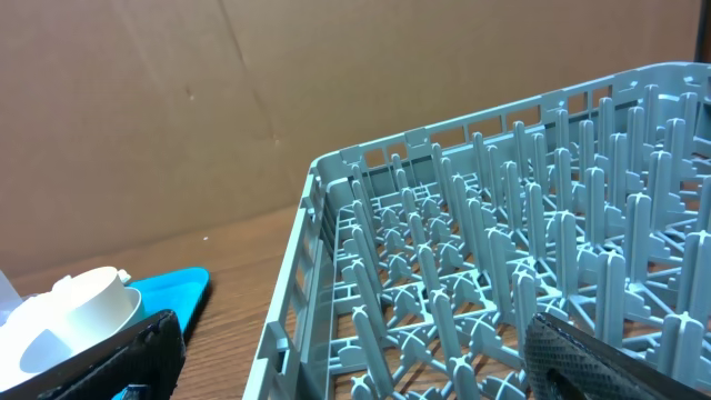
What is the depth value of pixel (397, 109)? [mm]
574 millimeters.

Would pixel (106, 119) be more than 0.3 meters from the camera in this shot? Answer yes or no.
Yes.

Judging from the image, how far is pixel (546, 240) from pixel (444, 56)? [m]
0.329 meters.

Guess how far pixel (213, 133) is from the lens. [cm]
59.1 centimeters.

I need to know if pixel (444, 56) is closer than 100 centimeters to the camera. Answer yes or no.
Yes.

